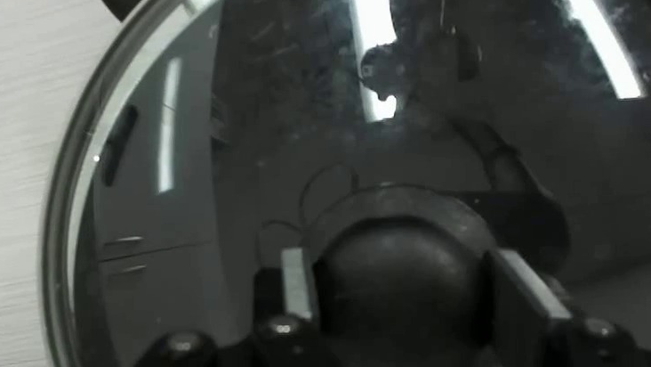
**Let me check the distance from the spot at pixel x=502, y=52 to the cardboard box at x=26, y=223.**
This photo doesn't show any cardboard box.

**The lid at x=275, y=137 is how far from the camera?**
Around 20.4 centimetres.

**Please estimate how far the spot at pixel x=262, y=140 lies from the spot at pixel x=1, y=339.**
Just about 24.0 centimetres.

**Which sits in front relative to the camera, the round black knob or the spot at pixel x=494, y=183?**
Closer: the round black knob

